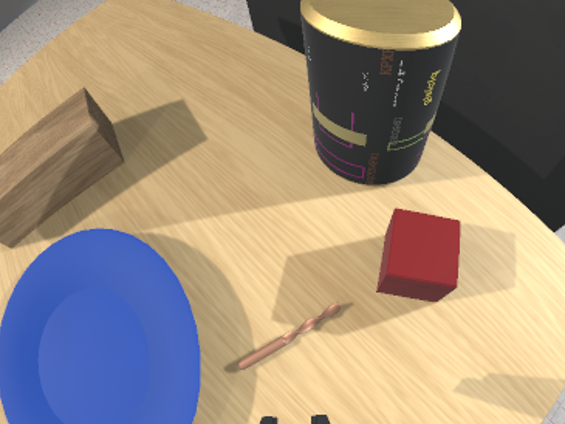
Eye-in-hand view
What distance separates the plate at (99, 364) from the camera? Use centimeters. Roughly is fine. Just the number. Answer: 17
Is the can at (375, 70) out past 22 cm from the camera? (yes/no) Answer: no
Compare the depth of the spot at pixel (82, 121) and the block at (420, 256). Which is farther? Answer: spot at pixel (82, 121)
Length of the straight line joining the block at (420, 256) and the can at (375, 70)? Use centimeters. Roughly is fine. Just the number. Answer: 9
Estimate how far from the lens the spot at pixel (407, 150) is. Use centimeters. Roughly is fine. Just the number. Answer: 17
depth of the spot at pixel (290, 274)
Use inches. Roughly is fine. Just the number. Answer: 7
